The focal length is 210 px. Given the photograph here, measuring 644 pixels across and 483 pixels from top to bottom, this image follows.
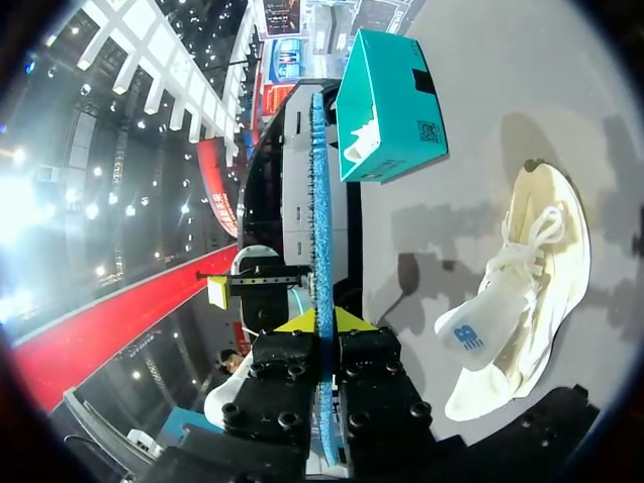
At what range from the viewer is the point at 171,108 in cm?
420.0

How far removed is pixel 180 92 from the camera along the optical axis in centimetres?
422.4

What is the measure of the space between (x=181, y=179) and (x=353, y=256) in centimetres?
552.4

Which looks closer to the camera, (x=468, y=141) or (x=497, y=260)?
(x=497, y=260)

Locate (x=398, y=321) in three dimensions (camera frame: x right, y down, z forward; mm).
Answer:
(229, 244, 585)

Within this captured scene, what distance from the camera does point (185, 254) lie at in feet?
18.228

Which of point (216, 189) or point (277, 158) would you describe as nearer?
point (277, 158)

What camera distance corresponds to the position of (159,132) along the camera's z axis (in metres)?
4.078

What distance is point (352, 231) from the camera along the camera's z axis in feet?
8.855

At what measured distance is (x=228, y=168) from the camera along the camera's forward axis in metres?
5.541

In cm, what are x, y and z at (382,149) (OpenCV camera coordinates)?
(10.2, -15.5, 32.6)

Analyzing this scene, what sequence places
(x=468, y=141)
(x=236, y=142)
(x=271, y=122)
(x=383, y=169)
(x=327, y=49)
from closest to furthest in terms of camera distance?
(x=468, y=141)
(x=383, y=169)
(x=271, y=122)
(x=327, y=49)
(x=236, y=142)

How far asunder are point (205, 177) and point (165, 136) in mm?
1849

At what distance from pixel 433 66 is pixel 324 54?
6.294 m

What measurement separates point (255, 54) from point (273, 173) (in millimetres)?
6486

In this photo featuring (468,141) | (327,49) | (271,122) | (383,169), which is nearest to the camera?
(468,141)

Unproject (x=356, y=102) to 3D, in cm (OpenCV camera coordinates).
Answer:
(11.6, -47.3, 61.5)

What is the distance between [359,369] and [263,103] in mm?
7059

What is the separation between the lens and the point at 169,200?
486.7 centimetres

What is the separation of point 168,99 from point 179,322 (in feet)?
21.644

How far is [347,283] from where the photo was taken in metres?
2.701

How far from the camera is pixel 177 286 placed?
5002mm

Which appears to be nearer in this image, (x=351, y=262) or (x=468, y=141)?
(x=468, y=141)
